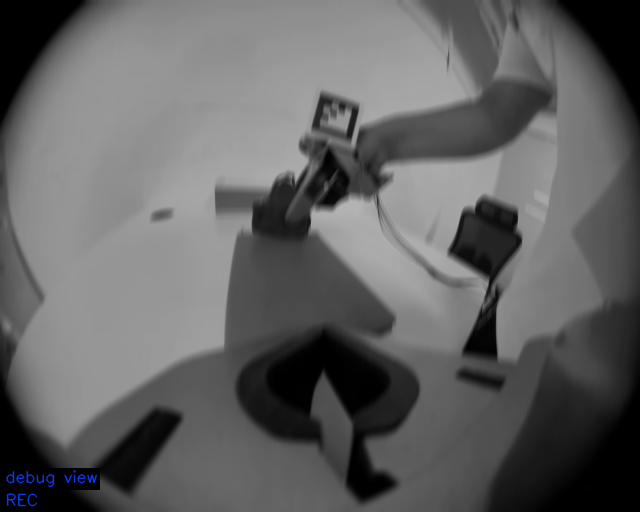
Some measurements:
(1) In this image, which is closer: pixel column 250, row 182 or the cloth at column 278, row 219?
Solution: the cloth at column 278, row 219
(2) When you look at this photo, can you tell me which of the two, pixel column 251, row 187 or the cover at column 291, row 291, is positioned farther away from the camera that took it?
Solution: pixel column 251, row 187
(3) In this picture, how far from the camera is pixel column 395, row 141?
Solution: 179 mm
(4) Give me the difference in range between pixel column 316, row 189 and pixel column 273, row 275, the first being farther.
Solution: 29 mm
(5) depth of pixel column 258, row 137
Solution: 395 mm
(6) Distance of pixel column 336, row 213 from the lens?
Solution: 547 mm
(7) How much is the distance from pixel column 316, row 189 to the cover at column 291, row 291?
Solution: 136 mm
